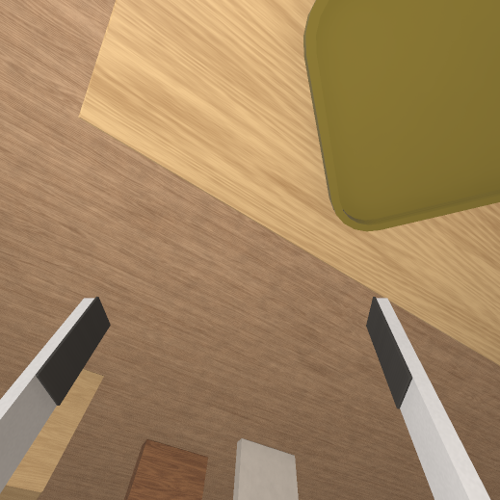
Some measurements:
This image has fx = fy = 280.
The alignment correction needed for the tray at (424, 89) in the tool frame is 12.7 cm to the right and 6.6 cm up.
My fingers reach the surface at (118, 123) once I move 10.9 cm to the left, 4.1 cm up and 15.9 cm forward.
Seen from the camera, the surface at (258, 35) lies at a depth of 19.4 cm.
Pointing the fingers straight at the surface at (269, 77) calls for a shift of 1.1 cm to the right and 7.4 cm up.
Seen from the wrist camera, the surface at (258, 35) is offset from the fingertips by 0.3 cm to the right.
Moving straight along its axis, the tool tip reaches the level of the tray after 16.2 cm.
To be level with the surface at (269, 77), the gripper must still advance 16.2 cm.
